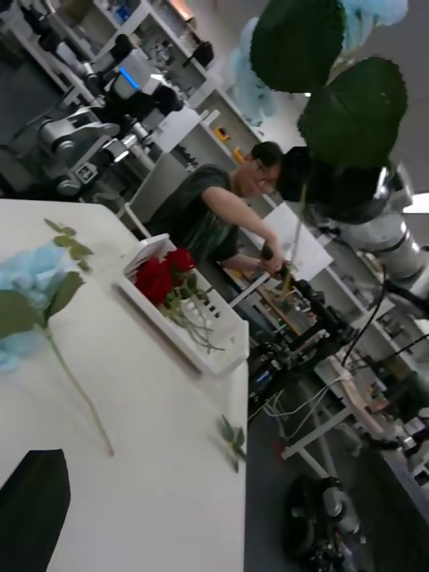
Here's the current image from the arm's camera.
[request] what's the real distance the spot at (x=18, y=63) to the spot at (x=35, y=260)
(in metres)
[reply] approx. 5.57 m
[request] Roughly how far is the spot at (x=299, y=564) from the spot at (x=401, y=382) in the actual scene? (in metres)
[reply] approx. 1.86 m
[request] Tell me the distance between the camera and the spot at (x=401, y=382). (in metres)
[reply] approx. 3.15 m
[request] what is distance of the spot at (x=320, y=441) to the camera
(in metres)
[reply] approx. 3.34 m
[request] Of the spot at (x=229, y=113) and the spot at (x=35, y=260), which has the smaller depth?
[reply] the spot at (x=35, y=260)
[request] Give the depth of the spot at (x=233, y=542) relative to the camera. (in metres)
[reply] approx. 0.52 m
